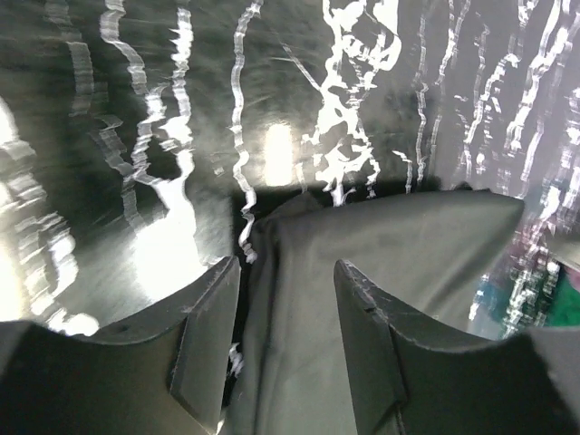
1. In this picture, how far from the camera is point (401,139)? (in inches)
Roughly 9.3 in.
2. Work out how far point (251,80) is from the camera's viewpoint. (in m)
Point (251,80) sits about 0.166 m away.
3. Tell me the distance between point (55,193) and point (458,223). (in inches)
Best guess: 10.8 in.
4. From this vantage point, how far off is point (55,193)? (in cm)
It's about 13.7 cm away.
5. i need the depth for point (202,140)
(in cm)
Its depth is about 16.3 cm.
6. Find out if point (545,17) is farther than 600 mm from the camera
No.
